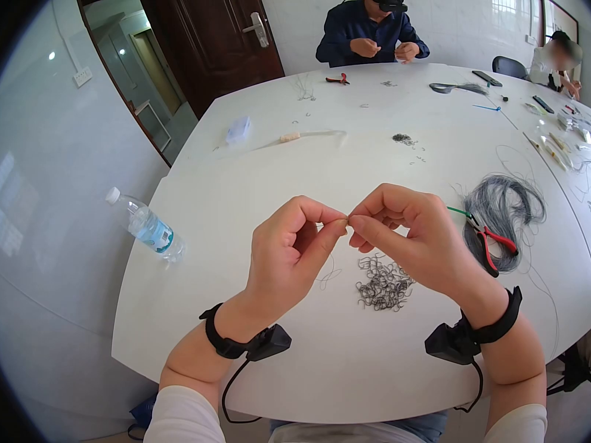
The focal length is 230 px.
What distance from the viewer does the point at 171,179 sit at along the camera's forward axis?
2.038 ft

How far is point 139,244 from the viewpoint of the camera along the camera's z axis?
51.2cm

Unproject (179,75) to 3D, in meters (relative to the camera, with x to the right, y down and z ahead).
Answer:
(-1.013, -1.216, 1.432)

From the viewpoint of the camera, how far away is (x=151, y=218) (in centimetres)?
36.0

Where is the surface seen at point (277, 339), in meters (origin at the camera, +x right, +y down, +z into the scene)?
(-0.024, 0.143, 0.248)

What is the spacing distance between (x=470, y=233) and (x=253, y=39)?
5.429ft

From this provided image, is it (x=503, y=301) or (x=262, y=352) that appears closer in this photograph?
(x=503, y=301)

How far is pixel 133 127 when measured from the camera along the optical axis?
2.945ft

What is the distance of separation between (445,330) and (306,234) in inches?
6.84

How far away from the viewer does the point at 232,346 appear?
0.22m

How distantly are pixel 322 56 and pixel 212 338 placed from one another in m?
1.12

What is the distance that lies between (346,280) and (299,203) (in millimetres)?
195

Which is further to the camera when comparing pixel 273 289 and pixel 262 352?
pixel 262 352

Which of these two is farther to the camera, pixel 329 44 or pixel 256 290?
pixel 329 44

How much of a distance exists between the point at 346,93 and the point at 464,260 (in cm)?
70.3

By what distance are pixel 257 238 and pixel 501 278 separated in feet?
1.19

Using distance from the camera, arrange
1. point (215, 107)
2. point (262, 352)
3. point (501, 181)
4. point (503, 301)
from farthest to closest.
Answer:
point (215, 107) > point (501, 181) > point (262, 352) > point (503, 301)

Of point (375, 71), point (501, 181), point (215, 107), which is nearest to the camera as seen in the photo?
point (501, 181)

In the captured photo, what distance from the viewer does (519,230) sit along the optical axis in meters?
0.27

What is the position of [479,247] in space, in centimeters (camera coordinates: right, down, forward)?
(30.6, 4.4, 28.6)

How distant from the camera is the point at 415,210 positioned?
0.16 meters

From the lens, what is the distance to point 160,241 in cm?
38.8

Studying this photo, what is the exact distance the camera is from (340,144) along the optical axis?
1.676 ft
